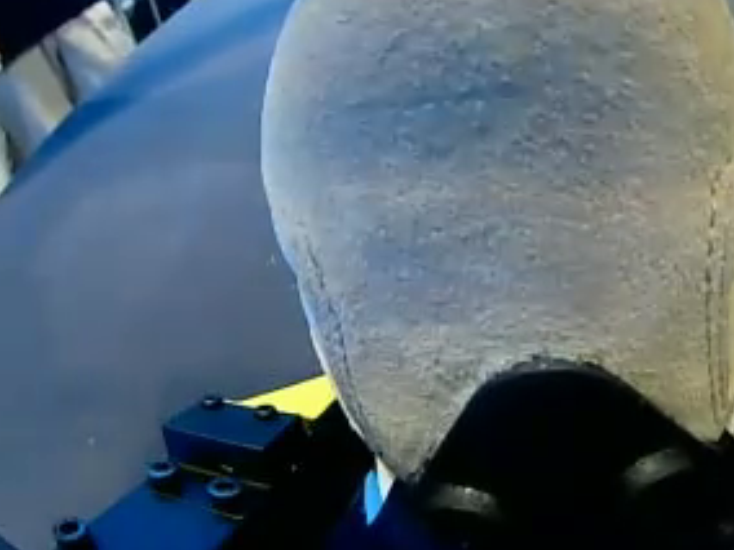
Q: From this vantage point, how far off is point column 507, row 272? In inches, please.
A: 2.5
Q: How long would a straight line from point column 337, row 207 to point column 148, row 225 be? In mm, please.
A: 217
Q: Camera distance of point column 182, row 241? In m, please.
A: 0.239
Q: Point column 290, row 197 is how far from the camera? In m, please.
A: 0.075
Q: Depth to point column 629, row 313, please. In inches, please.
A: 2.4
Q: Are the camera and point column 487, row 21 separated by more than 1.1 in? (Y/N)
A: Y.
